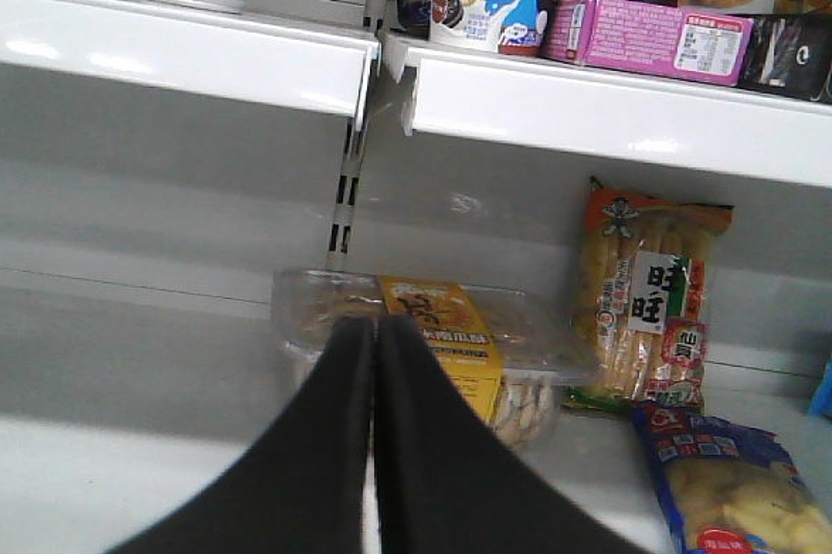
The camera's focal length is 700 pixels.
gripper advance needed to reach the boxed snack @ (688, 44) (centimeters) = 25.8
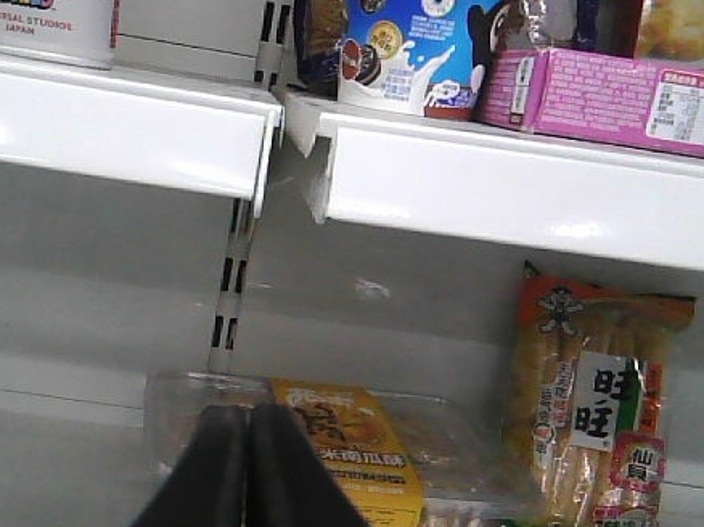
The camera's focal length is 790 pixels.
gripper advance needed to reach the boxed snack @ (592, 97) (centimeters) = 22.6
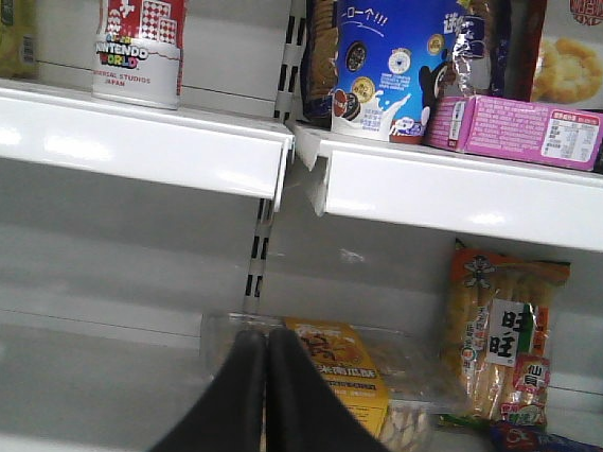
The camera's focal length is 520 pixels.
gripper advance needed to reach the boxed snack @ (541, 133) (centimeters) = 21.5
